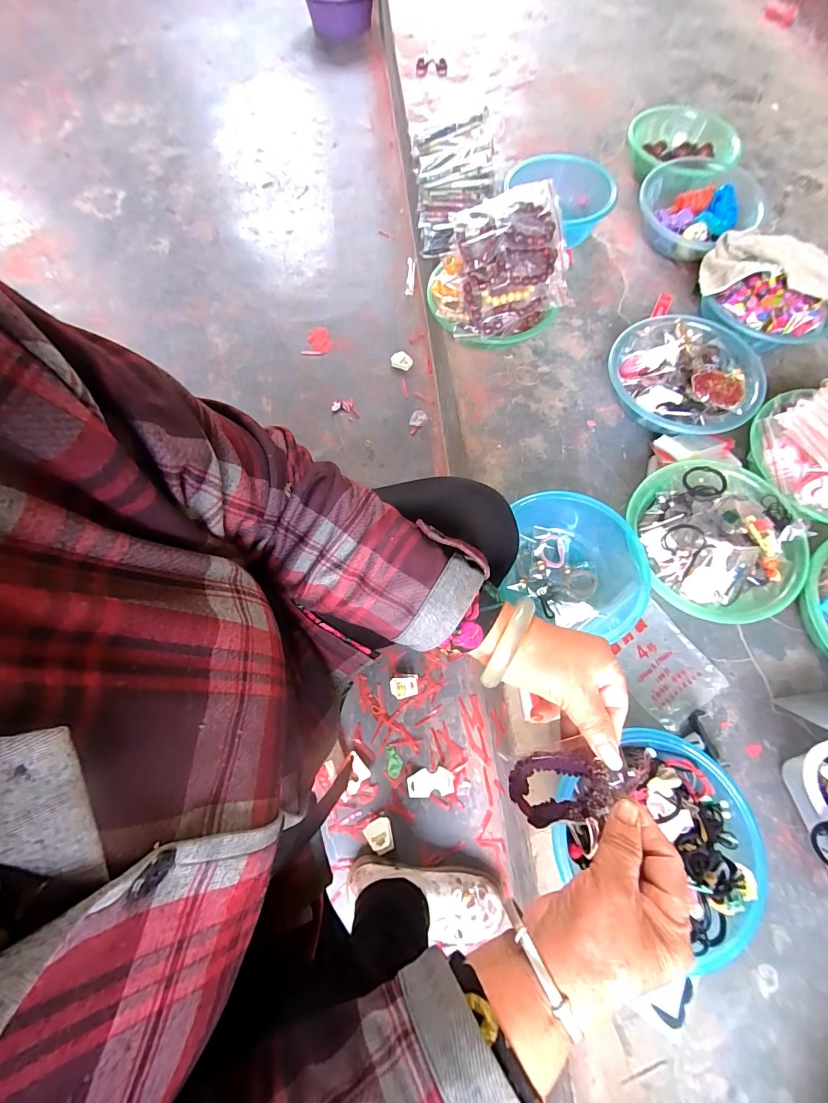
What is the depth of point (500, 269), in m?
0.62
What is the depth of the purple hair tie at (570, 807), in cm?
29.1
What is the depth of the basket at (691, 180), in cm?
81.9
